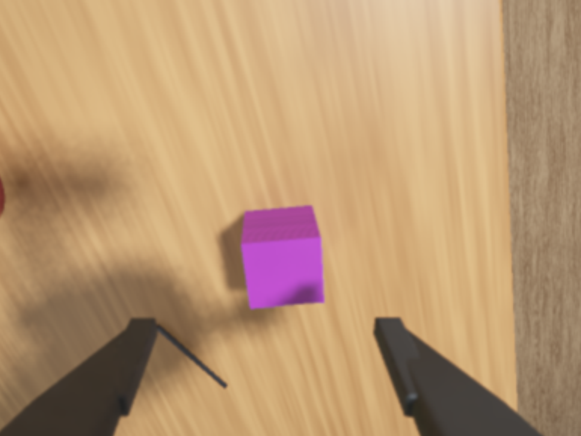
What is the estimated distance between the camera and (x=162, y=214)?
0.590ft

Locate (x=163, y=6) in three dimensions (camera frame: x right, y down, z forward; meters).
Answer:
(-0.048, -0.080, 0.143)

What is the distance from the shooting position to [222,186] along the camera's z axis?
0.175 m

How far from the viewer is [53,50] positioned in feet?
0.479

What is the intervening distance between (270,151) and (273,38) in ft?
0.148

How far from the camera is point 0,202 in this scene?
0.167m

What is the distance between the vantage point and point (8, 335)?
205 millimetres

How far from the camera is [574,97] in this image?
3.597ft

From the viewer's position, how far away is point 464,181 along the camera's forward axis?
0.182 m

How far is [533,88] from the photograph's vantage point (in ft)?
3.538

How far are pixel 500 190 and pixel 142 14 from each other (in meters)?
0.167

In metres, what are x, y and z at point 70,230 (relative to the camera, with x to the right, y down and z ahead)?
(-0.104, 0.005, 0.180)

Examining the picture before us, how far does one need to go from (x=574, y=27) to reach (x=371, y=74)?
3.803ft
